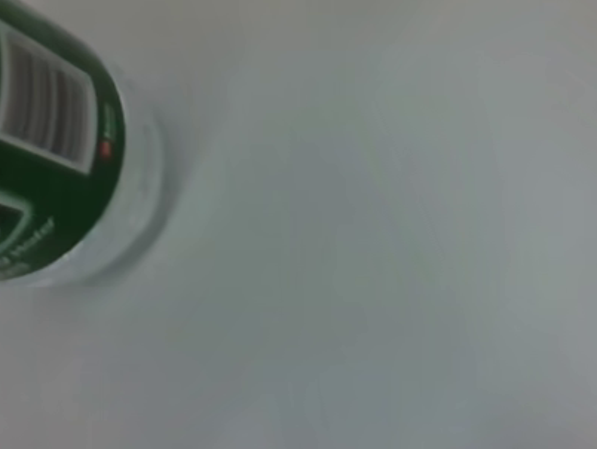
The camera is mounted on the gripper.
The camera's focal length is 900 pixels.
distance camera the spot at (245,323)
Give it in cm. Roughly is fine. approximately 21 cm
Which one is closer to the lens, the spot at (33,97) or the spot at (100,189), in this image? the spot at (33,97)
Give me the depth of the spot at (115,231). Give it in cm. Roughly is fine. approximately 20 cm
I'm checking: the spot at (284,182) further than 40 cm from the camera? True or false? false
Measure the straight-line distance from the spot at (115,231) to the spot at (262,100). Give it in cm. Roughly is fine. approximately 5 cm
